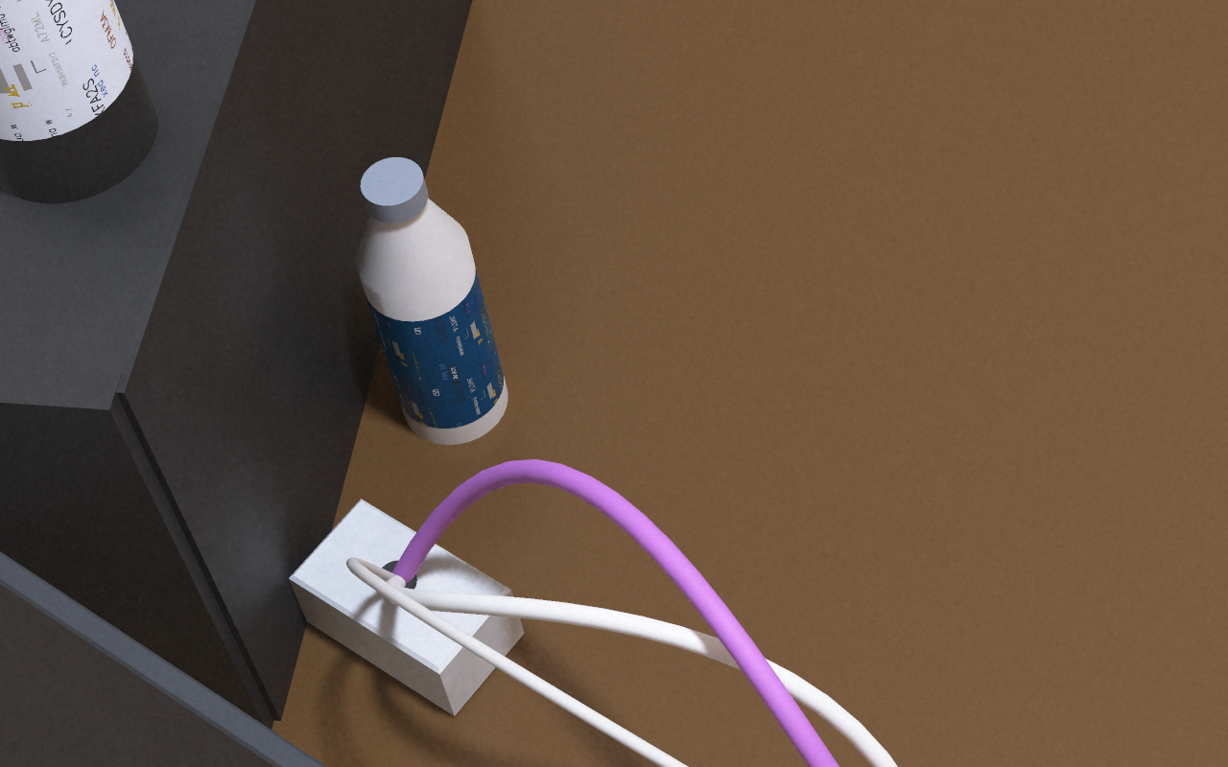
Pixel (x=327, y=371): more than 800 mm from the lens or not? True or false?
True
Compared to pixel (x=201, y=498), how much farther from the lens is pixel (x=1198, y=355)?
191 mm
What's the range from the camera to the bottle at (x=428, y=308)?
1176 mm
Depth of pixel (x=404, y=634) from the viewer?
1151 mm
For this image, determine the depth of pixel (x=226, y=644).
1110 mm
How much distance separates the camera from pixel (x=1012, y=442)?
1229 mm
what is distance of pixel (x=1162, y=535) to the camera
1188 mm
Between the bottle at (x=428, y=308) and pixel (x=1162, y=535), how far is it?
375 mm
